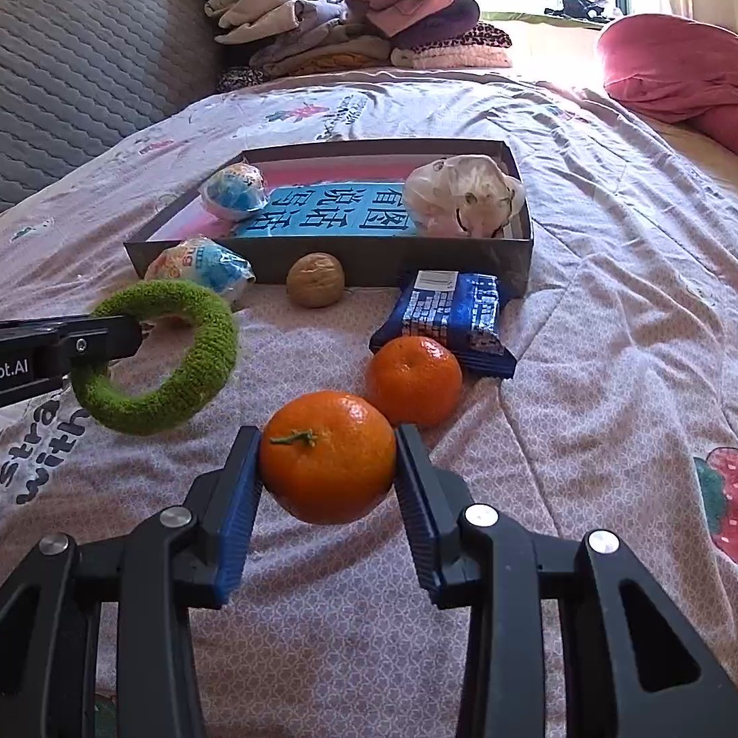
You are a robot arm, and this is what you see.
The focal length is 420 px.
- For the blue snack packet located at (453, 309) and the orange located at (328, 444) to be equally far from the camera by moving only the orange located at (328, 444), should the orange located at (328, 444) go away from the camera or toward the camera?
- away from the camera
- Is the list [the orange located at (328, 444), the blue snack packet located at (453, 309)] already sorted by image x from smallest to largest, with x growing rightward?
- yes
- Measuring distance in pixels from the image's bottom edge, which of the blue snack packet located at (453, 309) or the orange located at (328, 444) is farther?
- the blue snack packet
